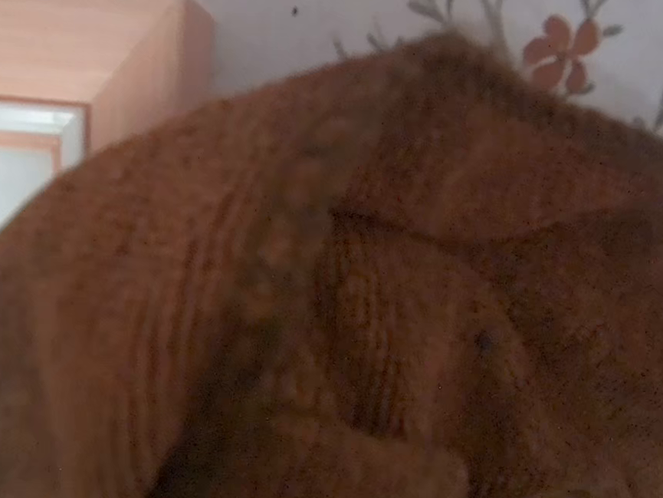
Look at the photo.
> Say the depth of the spot at (474, 37).
Around 3.8 inches
> Roughly how far is the spot at (474, 37) from the spot at (325, 8) in the actual scene?
Around 1.1 inches
> camera to the spot at (97, 70) distance pls
Around 3.1 inches
> i need the depth for the spot at (336, 493)
Around 2.6 inches
> Distance, the spot at (97, 70) to the spot at (336, 493)?
Around 2.7 inches
> The spot at (325, 8): more than 2.6 inches from the lens or not?
Yep
> How far is it from the spot at (582, 280) over to the spot at (17, 182)?
Around 4.2 inches
> What depth does the camera see the spot at (316, 51) at?
Around 3.8 inches
